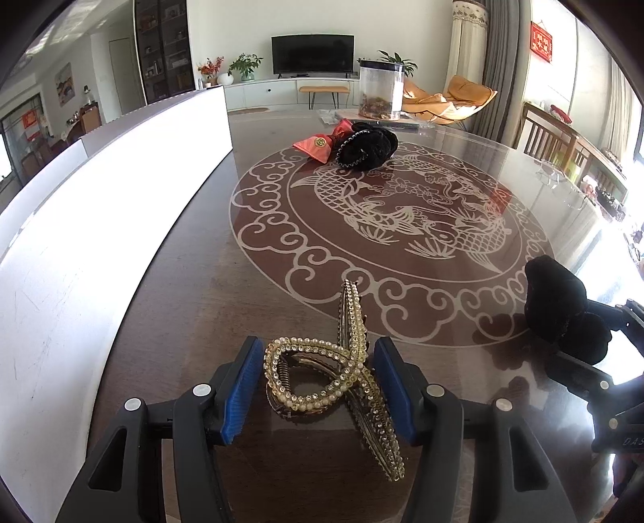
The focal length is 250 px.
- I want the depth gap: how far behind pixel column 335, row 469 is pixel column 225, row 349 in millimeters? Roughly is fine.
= 38
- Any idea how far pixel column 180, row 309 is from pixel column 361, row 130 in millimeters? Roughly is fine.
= 266
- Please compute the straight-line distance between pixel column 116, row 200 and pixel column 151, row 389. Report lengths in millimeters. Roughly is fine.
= 121
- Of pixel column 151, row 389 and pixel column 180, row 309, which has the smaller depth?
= pixel column 151, row 389
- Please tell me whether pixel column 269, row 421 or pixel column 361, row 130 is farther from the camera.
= pixel column 361, row 130
